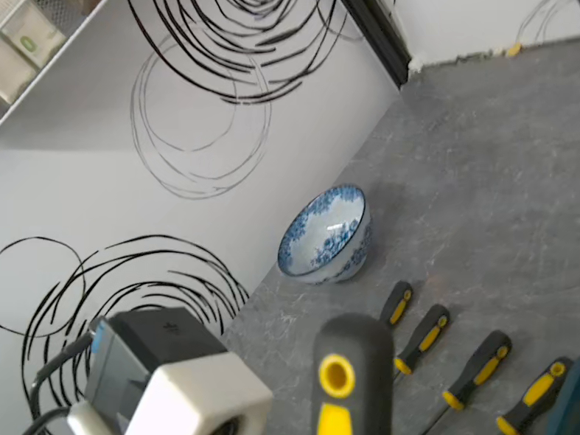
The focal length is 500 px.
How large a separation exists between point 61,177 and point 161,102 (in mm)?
152

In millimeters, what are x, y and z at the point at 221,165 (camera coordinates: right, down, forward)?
(-96, -63, 697)

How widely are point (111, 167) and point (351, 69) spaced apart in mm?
376

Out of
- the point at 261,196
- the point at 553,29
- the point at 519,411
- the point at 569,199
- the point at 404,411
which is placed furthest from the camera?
the point at 261,196

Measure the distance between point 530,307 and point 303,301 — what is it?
0.858 feet

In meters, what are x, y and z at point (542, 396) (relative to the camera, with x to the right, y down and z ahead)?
(0.161, 0.107, 0.308)

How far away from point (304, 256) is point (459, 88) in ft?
0.913

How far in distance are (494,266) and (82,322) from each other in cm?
49.9

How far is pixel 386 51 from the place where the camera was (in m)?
0.778

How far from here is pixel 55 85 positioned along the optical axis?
0.592 metres

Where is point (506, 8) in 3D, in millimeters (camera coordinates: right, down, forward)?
(256, -226, 625)

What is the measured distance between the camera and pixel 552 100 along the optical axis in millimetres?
511

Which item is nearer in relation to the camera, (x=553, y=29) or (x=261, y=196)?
(x=553, y=29)

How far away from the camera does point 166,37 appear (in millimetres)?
649

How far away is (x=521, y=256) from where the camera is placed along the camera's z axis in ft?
1.344

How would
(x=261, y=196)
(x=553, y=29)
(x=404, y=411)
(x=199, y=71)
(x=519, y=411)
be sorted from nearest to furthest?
(x=519, y=411), (x=404, y=411), (x=553, y=29), (x=199, y=71), (x=261, y=196)

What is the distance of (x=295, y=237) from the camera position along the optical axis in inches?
22.85

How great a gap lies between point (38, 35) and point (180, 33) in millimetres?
201

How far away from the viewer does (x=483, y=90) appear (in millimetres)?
602

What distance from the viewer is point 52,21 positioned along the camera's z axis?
0.498 metres

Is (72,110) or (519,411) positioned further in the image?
(72,110)

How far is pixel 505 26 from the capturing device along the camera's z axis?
642mm

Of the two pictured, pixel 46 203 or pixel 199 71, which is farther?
pixel 199 71
